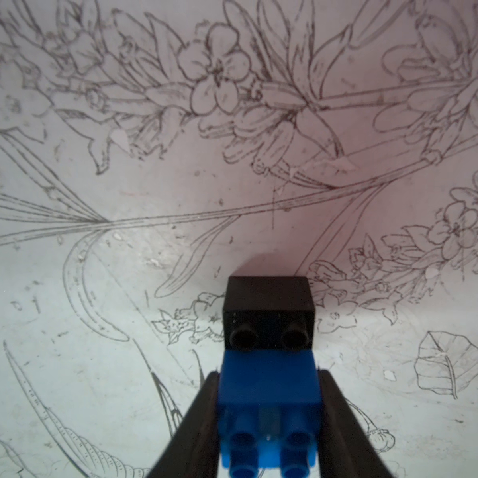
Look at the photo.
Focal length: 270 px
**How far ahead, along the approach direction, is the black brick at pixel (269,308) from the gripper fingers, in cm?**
0.9 cm

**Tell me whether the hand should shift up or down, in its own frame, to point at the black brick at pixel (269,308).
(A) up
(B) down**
A

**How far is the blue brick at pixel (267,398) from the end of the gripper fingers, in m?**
0.017 m

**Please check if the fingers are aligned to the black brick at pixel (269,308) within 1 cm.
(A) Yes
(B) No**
B

